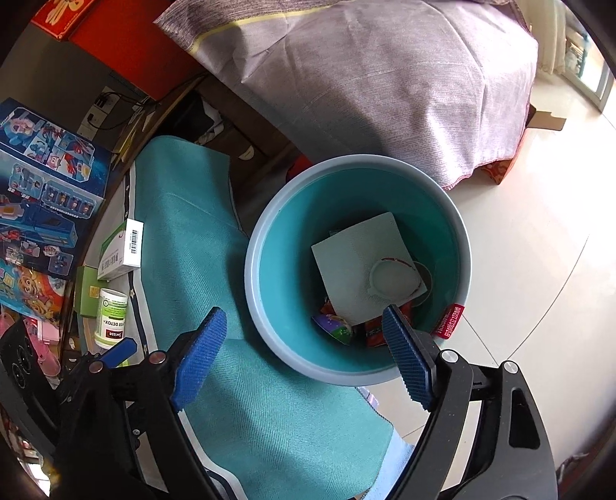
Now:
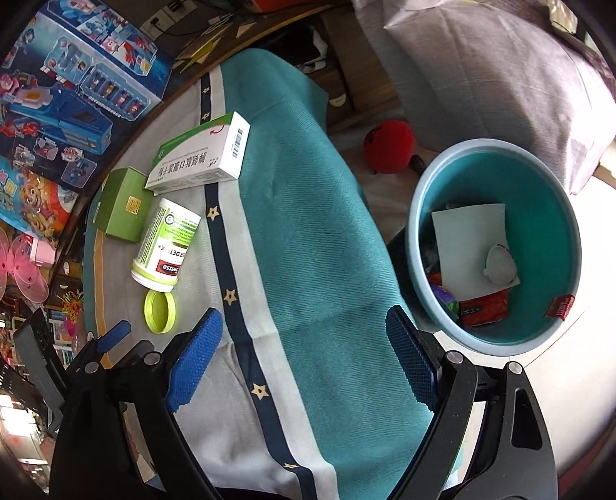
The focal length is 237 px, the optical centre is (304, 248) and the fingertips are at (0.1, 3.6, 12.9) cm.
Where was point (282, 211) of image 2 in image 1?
[157, 288]
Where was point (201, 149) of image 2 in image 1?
[116, 250]
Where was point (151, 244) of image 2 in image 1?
[100, 320]
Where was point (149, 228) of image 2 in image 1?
[97, 310]
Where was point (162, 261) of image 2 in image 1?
[108, 330]
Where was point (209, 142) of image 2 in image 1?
[118, 245]
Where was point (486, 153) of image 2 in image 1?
[330, 175]
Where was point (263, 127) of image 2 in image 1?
[150, 222]
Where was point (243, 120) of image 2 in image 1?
[136, 221]
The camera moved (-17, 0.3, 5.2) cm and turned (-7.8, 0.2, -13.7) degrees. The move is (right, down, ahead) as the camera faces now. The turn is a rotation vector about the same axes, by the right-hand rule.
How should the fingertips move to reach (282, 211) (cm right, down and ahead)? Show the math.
Same point in image 1: (157, 288)
Lens distortion: too large to triangulate
Estimated depth ≈ 20.4 cm
Right of the camera = (x - centre x) * depth / focal length = (282 - 304) * 20.4 / 237 = -1.9 cm
Down from the camera = (y - centre y) * depth / focal length = (211 - 248) * 20.4 / 237 = -3.2 cm
From the fingertips = (right, down, depth) - fingertips = (-1.9, -3.2, 20.4) - (0.1, 3.6, 12.9) = (-2.0, -6.8, 7.5) cm
Between the fingers? no
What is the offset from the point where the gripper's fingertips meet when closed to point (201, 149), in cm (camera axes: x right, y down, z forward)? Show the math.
Same point in image 1: (116, 250)
Lens distortion: too large to triangulate
Estimated depth ≈ 22.2 cm
Right of the camera ≈ -11.1 cm
Down from the camera ≈ -10.7 cm
From the fingertips = (right, down, depth) - fingertips = (-11.1, -10.7, 22.2) - (0.1, 3.6, 12.9) = (-11.2, -14.3, 9.3) cm
Between the fingers? no
